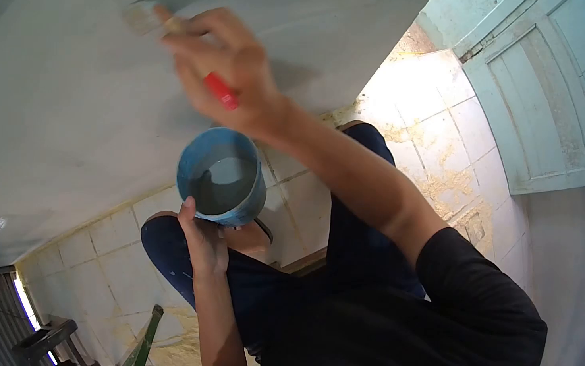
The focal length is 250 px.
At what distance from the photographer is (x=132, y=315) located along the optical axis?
81.7cm

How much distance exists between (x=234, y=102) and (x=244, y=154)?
0.273 meters

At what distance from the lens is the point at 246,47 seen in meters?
0.179

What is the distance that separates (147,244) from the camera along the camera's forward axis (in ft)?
1.259

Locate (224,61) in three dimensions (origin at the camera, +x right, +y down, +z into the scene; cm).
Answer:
(-5.2, -9.5, 16.8)

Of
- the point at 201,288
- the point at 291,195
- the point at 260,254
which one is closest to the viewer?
the point at 201,288

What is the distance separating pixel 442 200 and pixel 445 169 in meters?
0.140

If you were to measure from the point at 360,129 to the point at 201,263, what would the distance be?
32.2 cm

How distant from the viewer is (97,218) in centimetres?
81.5

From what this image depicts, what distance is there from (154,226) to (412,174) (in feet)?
3.126

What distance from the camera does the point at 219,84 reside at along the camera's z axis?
181 mm

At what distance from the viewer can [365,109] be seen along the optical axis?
964 mm

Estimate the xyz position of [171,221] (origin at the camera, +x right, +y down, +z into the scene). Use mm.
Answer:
(-207, 68, 381)

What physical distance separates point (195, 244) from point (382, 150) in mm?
328

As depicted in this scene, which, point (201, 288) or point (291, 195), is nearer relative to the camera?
point (201, 288)

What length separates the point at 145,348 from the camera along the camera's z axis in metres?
0.586

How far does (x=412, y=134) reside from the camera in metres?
0.962

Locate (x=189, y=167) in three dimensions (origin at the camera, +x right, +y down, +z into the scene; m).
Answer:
(-0.173, -0.025, 0.389)

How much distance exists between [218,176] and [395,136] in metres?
0.784

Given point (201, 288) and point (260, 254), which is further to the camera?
point (260, 254)

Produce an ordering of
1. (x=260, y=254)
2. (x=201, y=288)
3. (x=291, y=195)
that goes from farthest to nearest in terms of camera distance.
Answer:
(x=291, y=195) → (x=260, y=254) → (x=201, y=288)

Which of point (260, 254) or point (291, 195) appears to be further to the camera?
point (291, 195)

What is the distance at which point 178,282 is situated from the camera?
1.261ft
